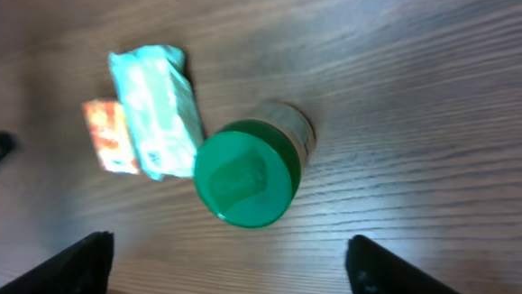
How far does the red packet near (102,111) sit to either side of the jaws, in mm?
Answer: left by 127 millimeters
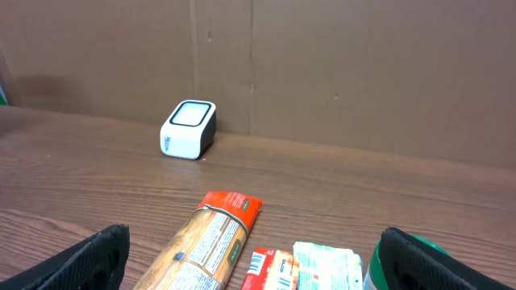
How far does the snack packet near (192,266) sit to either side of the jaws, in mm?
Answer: left by 63 millimeters
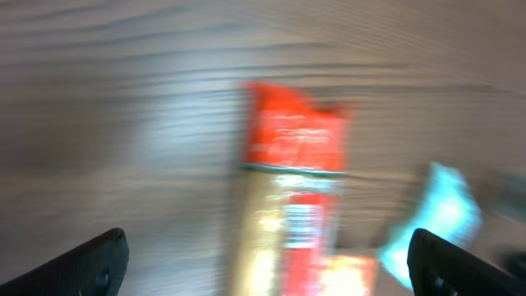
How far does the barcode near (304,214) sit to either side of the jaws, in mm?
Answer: right by 31 millimeters
